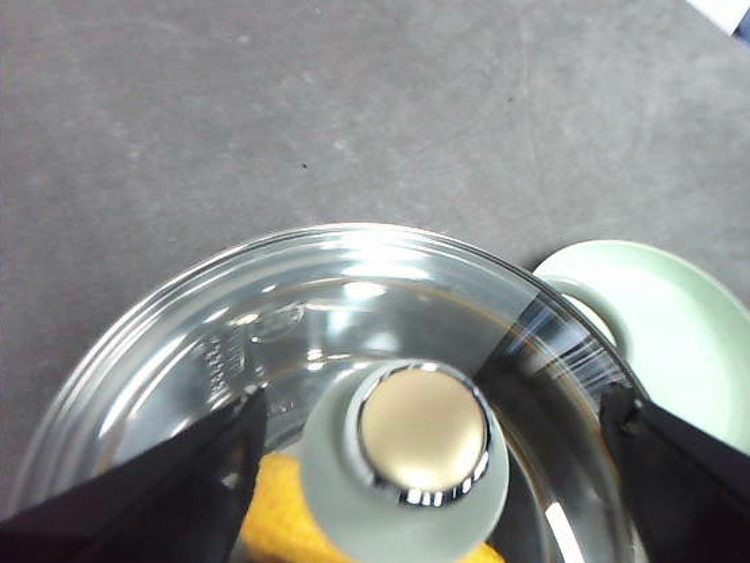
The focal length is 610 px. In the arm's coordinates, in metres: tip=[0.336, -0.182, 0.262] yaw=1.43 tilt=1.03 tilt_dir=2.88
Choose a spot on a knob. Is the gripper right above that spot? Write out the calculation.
Knob: pixel (418, 463)
Going straight down, the gripper lands at: (390, 542)
Error right in the picture ≈ 0.005 m
Error up in the picture ≈ 0.016 m
Picture right, in the arm's axes = (cos(yaw), sin(yaw)) = (cos(1.43), sin(1.43)) = (0.140, 0.990)
Picture up, in the arm's axes = (-sin(yaw), cos(yaw)) = (-0.990, 0.140)
Move = error right · picture right + error up · picture up = 0.005 · (0.140, 0.990) + 0.016 · (-0.990, 0.140) = (-0.015, 0.007) m
Target = tip + move = (0.336, -0.182) + (-0.015, 0.007) = (0.321, -0.175) m
Distance to move = √((-0.015)² + 0.007²) = 0.017 m
Lined up (within 0.02 m)? 0.017 < 0.02, so yes
